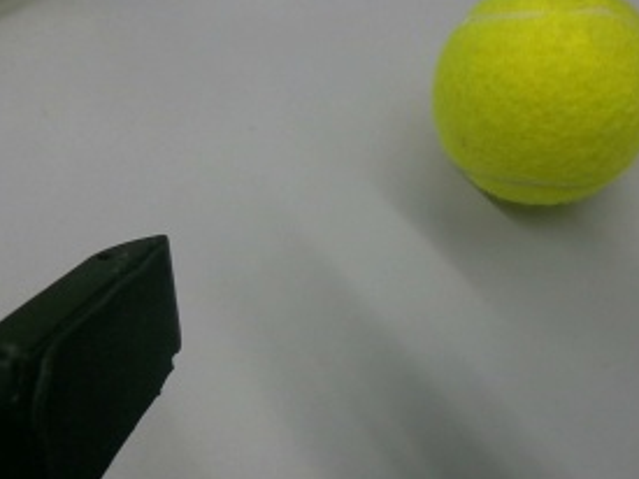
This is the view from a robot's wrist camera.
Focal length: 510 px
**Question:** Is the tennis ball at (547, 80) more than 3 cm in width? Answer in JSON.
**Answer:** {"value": true}

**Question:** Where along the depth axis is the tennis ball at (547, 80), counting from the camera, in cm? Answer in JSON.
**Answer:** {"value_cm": 12.5}

